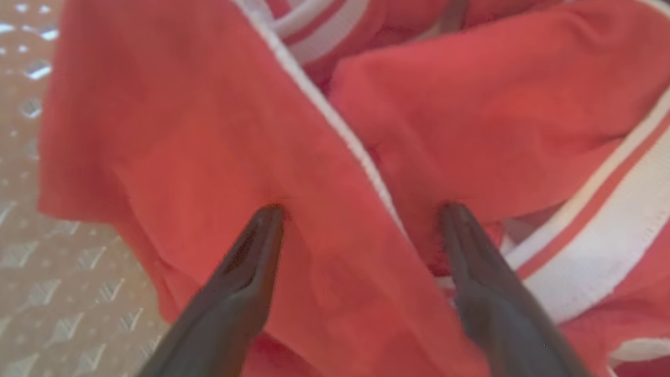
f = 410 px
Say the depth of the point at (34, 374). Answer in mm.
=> Approximately 134 mm
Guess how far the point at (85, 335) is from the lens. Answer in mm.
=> Approximately 150 mm
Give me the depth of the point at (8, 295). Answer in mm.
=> Approximately 129 mm
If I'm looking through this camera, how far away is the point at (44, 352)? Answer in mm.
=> Approximately 138 mm
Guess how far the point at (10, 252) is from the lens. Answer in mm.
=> Approximately 130 mm
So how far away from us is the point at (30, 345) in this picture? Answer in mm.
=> Approximately 134 mm
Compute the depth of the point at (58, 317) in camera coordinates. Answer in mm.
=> Approximately 142 mm
